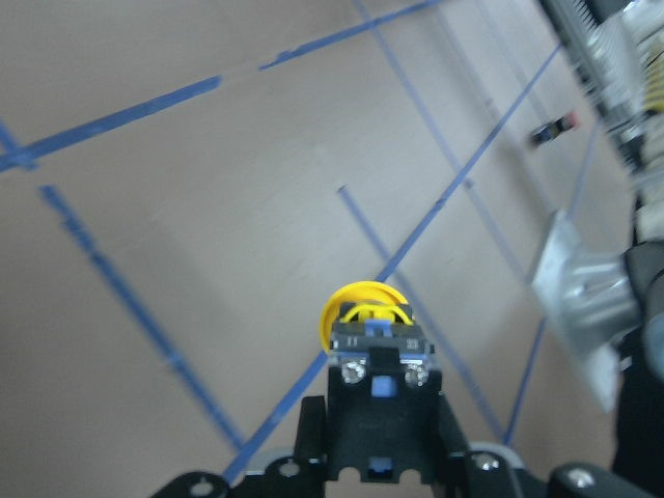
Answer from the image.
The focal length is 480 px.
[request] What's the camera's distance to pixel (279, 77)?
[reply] 19.0 inches
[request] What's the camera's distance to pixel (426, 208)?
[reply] 23.4 inches
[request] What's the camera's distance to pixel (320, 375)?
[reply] 15.4 inches
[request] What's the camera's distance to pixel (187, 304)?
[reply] 13.1 inches
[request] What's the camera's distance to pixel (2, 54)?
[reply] 11.9 inches
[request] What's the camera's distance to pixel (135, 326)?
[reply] 12.0 inches
